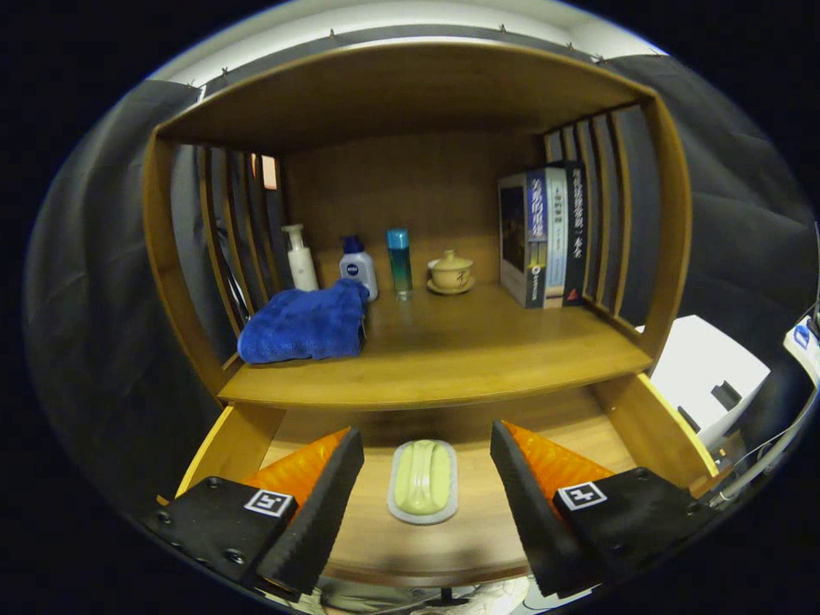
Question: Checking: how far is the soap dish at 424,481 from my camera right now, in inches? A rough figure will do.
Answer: 9

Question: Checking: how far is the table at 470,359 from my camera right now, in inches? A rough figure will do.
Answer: 13

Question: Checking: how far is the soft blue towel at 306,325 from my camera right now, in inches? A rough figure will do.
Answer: 12

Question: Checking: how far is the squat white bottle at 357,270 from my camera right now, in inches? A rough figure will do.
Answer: 19

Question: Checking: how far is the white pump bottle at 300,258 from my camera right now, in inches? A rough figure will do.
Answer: 18

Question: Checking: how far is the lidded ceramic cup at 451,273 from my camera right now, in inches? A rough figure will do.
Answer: 19

